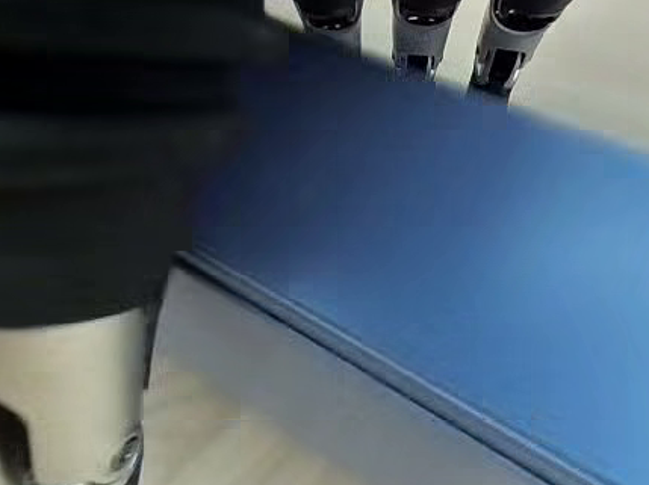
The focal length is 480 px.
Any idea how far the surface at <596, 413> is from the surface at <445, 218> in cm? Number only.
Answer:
4.2
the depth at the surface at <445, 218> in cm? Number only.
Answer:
9.7
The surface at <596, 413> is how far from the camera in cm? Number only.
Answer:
7.6
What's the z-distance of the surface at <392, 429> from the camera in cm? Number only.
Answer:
10.8
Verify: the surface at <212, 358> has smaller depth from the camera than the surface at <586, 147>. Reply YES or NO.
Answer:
NO
